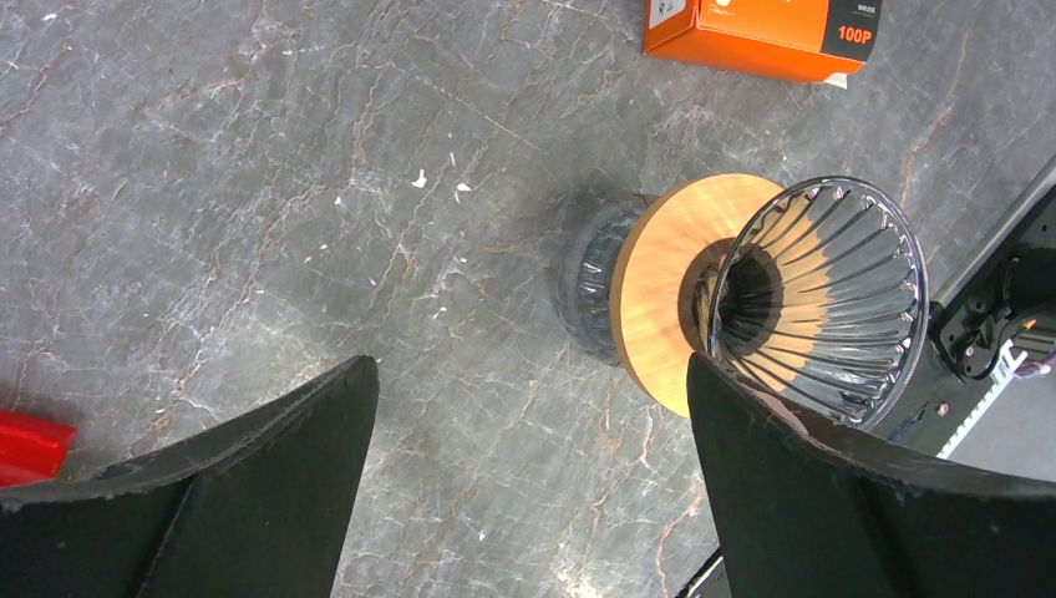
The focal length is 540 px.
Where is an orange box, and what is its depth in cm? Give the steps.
Position in the image: (797, 40)
Edges: (644, 41), (874, 41)
Size in pixels = 874 - 644 = 230 px
Real size ≈ 14.2 cm
Distance from the camera = focal length × real size / size in pixels = 540 × 14.2 / 230 = 33.3 cm
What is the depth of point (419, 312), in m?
0.317
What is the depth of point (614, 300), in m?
0.243
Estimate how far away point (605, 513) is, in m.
0.378
